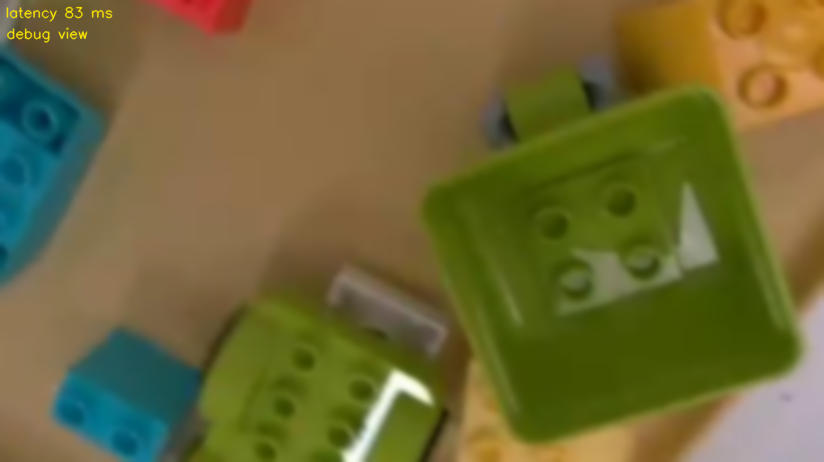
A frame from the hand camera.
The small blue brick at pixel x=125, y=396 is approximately 3.5 centimetres in width.
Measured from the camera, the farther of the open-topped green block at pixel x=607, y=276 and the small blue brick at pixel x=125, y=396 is the small blue brick.
